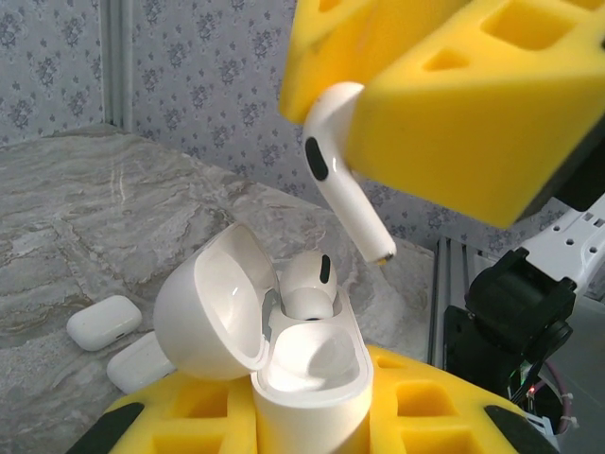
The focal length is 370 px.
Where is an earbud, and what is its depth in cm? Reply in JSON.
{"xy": [307, 283], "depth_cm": 8.8}
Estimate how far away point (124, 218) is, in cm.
50.8
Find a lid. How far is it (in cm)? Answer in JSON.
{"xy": [215, 303], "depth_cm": 6.0}
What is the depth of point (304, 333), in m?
0.073
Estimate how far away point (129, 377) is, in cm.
30.4
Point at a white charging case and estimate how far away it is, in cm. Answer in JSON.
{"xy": [95, 326], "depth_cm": 33.4}
